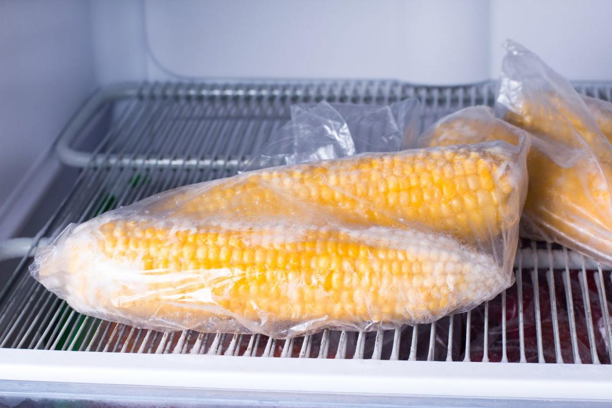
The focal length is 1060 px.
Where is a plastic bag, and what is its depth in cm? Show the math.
Pixel: (306, 240)
Edge pixels: (34, 276), (519, 210)
Apparent span = √((519 − 34)² + (276 − 210)²) = 489 px
True span ≈ 21.5 cm
Depth = focal length × true span / apparent span = 1060 × 21.5 / 489 = 46.6 cm
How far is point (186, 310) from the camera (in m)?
0.464
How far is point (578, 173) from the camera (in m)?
0.513
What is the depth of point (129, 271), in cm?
46.1
